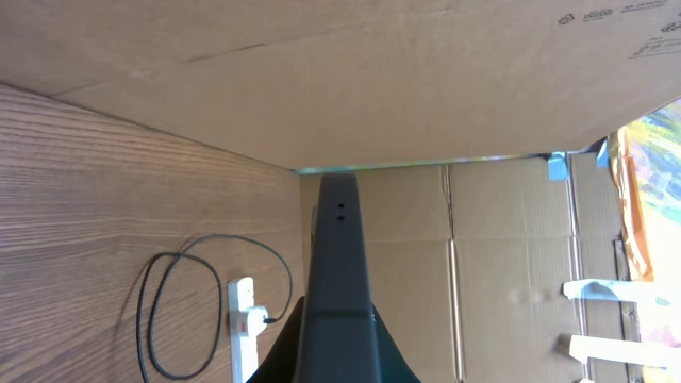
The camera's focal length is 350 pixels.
(1) How far off is point (529,353) from whoever took this picture?
Solution: ~89.4 centimetres
(2) Which has the larger depth value, point (260,239) or point (165,149)?
Solution: point (260,239)
(3) Does point (618,233) appear deeper in the image than point (148,310)?
Solution: yes
(4) Along the viewing direction, how far away is point (471,153)?
Solution: ~87.6 centimetres
(5) What's the range from the camera to point (277,233)?
Solution: ~90.4 centimetres
(6) distance point (471,153) and point (148,310)
Solution: ~76.7 centimetres
